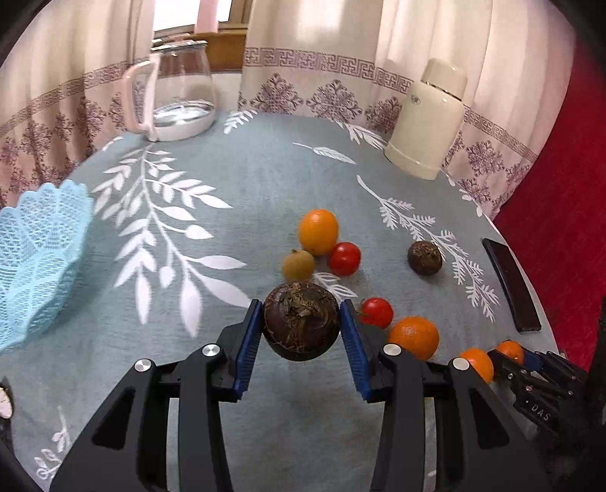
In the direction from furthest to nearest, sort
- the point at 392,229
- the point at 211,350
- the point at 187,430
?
the point at 392,229 > the point at 211,350 > the point at 187,430

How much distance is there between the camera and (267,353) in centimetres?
14.8

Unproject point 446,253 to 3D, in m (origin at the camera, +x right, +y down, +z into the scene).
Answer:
(0.182, 0.009, 0.258)

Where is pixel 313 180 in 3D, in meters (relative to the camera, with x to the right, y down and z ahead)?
(0.015, -0.088, 0.307)

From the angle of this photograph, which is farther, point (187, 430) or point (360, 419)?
point (360, 419)

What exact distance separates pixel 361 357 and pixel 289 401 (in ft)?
0.27

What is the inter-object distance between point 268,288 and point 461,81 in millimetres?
472

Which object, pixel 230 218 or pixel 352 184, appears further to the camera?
pixel 352 184

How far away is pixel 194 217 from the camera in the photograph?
0.735 feet

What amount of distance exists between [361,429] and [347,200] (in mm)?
248

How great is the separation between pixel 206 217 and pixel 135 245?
81 mm

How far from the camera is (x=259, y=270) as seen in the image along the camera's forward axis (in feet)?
0.64

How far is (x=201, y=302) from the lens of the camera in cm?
16.4

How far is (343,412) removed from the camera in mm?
124

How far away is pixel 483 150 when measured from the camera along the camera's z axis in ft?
1.98

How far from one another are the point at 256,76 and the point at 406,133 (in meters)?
0.36

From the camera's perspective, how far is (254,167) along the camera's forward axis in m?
0.31

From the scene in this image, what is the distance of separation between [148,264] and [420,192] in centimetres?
39.6

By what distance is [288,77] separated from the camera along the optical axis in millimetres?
478

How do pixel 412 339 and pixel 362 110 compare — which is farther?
pixel 362 110

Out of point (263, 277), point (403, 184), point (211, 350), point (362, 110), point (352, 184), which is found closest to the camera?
point (211, 350)

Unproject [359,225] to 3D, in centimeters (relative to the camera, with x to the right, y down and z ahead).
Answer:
(6.4, -2.4, 26.1)

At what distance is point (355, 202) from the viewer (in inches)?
11.36
